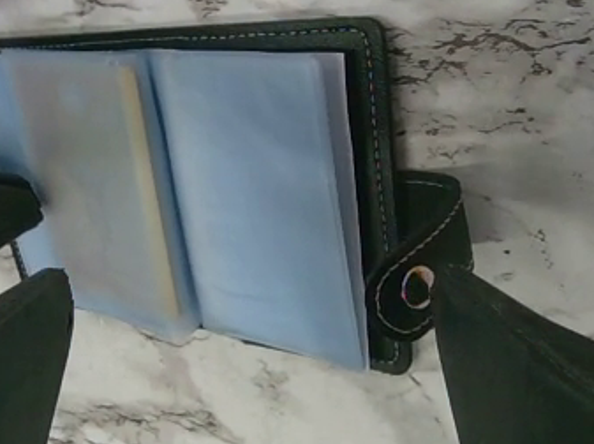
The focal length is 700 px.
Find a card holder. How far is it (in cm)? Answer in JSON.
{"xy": [221, 76], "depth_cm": 18.4}
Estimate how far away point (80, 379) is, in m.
0.296
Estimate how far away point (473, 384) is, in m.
0.115
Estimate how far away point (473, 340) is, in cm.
11.4
